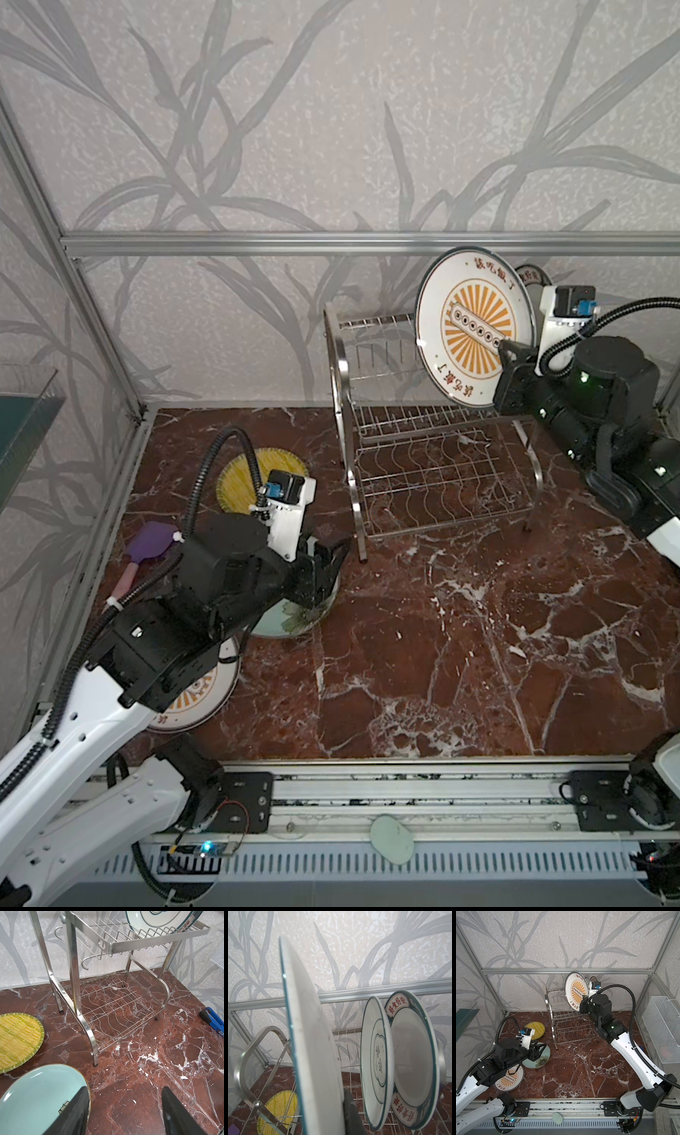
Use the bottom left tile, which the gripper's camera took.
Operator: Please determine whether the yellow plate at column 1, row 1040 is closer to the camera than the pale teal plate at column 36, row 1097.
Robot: nope
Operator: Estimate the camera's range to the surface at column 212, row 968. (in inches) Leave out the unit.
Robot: 24.0
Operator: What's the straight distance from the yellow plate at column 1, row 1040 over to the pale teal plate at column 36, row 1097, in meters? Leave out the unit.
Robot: 0.189
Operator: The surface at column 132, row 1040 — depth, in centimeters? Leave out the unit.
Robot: 45.7
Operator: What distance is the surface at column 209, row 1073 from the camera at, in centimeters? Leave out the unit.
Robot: 41.4
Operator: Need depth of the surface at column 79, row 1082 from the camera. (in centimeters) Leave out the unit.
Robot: 34.2
